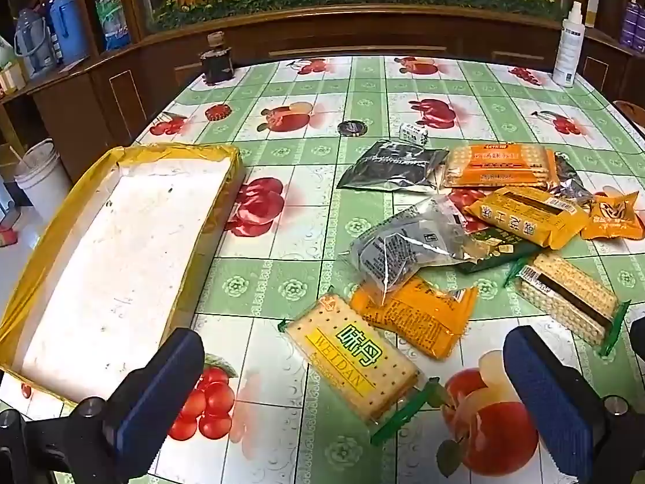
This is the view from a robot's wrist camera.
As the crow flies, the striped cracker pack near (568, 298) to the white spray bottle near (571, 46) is 52.8 cm.
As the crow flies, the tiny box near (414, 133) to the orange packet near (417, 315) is 24.2 cm.
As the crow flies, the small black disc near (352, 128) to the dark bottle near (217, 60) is 33.6 cm.
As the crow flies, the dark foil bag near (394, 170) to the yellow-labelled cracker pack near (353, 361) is 19.4 cm.
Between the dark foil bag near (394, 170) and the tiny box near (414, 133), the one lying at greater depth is the tiny box.
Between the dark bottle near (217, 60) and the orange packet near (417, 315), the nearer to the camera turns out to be the orange packet.
